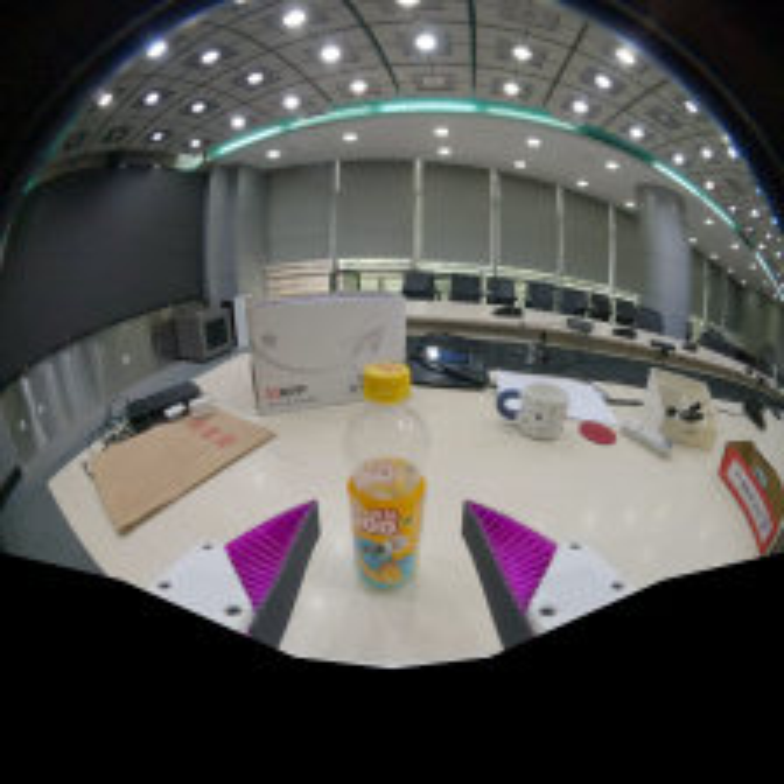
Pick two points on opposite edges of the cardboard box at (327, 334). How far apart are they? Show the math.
Real size: about 21.7 cm
Edges: (325, 294), (332, 403)
Apparent size = sqrt((332 - 325)^2 + (403 - 294)^2) = 109 px
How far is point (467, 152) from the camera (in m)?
3.440
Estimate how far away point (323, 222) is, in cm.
455.7
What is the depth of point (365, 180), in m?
4.259
